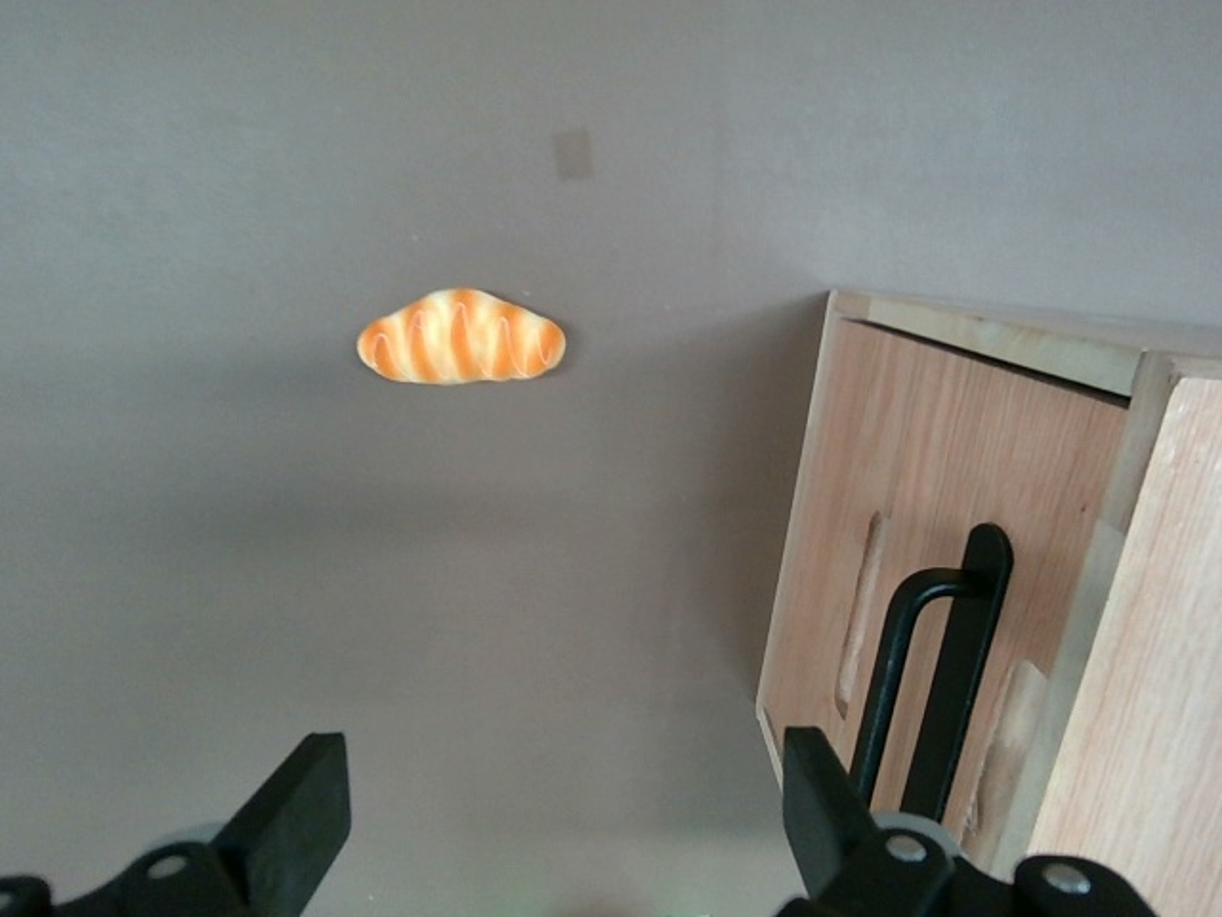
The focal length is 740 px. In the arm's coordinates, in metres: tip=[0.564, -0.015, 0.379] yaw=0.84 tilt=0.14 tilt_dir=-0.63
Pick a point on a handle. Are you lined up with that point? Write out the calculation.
Handle: pixel (978, 587)
Where the gripper would land: (589, 380)
Error right in the picture ~ 0.153 m
Error up in the picture ~ -0.030 m
Picture right, in the arm's axes = (cos(yaw), sin(yaw)) = (cos(0.84), sin(0.84)) = (0.667, 0.745)
Picture up, in the arm's axes = (-sin(yaw), cos(yaw)) = (-0.745, 0.667)
Move = error right * picture right + error up * picture up = 0.153 * (0.667, 0.745) + (-0.030) * (-0.745, 0.667) = (0.124, 0.094) m
Goal = tip + move = (0.564, -0.015) + (0.124, 0.094) = (0.688, 0.079) m
Length of the move = sqrt(0.124**2 + 0.094**2) = 0.156 m
Lined up (within 0.02 m)? 0.156 >= 0.02, so no
